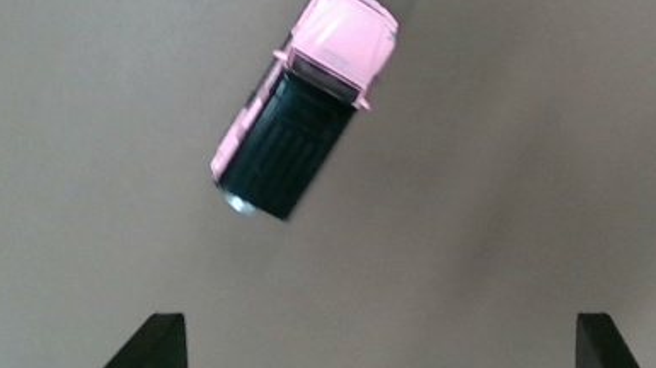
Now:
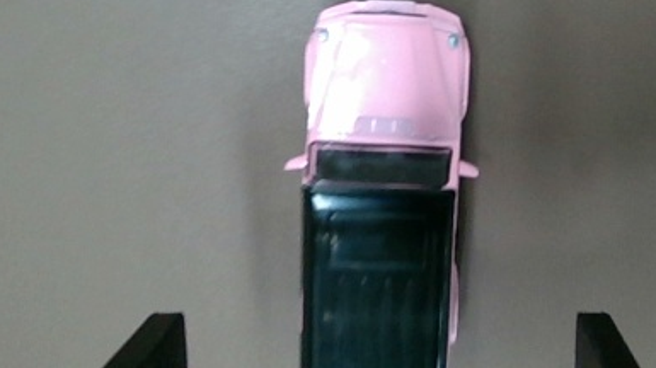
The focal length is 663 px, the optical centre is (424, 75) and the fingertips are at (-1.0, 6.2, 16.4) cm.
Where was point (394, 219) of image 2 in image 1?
[319, 106]
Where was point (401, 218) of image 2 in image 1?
[322, 108]
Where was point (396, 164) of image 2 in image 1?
[331, 81]
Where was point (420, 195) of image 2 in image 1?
[337, 101]
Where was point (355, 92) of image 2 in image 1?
[327, 34]
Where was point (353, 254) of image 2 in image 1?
[289, 115]
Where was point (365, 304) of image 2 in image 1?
[283, 143]
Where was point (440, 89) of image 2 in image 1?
[371, 56]
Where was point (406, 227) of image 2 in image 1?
[323, 113]
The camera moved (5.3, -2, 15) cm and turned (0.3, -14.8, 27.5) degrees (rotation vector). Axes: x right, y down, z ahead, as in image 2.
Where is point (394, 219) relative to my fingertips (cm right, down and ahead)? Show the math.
In image 1: (319, 106)
Lens distortion: small
Corrected for the turn = (319, 106) rotated by (-0.3, 14.8, -27.5) degrees = (512, 114)
Disparity in x = 512 - 394 = 118 px
Pixels from centre = 512 - 424 = 88 px
Depth = (focal length * move right - pixels from centre * move ahead) / disparity = (663 * 5.3 - 88 * 15) / 118 = (3513.9 - 1320) / 118 = 2193.9 / 118 = 18.6 cm
Right of the camera = (x - centre x) * depth / focal length = (394 - 424) * 18.6 / 663 = -0.8 cm
Down from the camera = (y - centre y) * depth / focal length = (219 - 75) * 18.6 / 663 = 4.0 cm
Offset = (right, down, depth) - fingertips = (-0.8, 4.0, 18.6) - (-1.0, 6.2, 16.4) = (0.2, -2.2, 2.2) cm
If I closed now, would that point be between the fingertips? no
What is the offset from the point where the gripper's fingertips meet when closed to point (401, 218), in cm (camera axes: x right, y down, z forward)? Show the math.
In image 1: (322, 108)
Lens distortion: small
Corrected for the turn = (322, 108) rotated by (-0.3, 14.8, -27.5) degrees = (515, 114)
Disparity in x = 515 - 401 = 114 px
Pixels from centre = 515 - 424 = 91 px
Depth = (focal length * move right - pixels from centre * move ahead) / disparity = (663 * 5.3 - 91 * 15) / 114 = (3513.9 - 1365) / 114 = 2148.9 / 114 = 18.9 cm
Right of the camera = (x - centre x) * depth / focal length = (401 - 424) * 18.9 / 663 = -0.7 cm
Down from the camera = (y - centre y) * depth / focal length = (218 - 75) * 18.9 / 663 = 4.1 cm
Offset = (right, down, depth) - fingertips = (-0.7, 4.1, 18.9) - (-1.0, 6.2, 16.4) = (0.3, -2.1, 2.5) cm
If I closed now, would that point be between the fingertips? no
